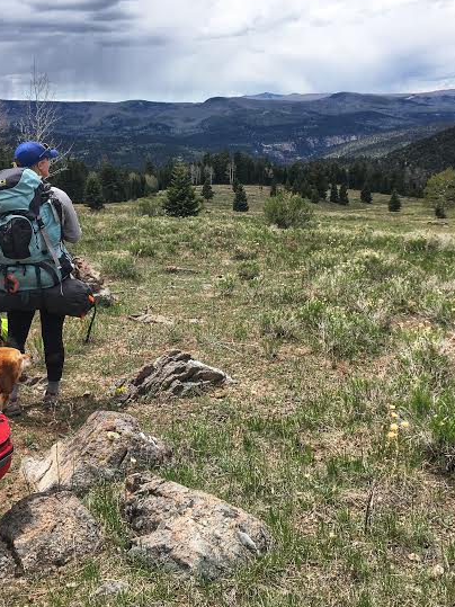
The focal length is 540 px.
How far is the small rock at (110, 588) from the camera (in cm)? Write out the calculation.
Edge pixels: (94, 589), (129, 587)
Physical size ≈ 19.4 cm
Apparent size = √((129 - 94)² + (589 - 587)²) = 35 px
Distance from the camera = focal length × physical size / apparent size = 540 × 19.4 / 35 = 299.3 cm
